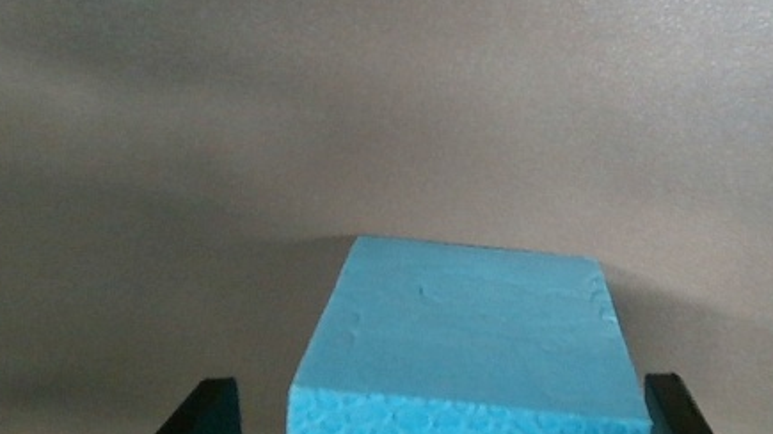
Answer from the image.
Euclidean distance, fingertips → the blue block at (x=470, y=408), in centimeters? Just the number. 5.9
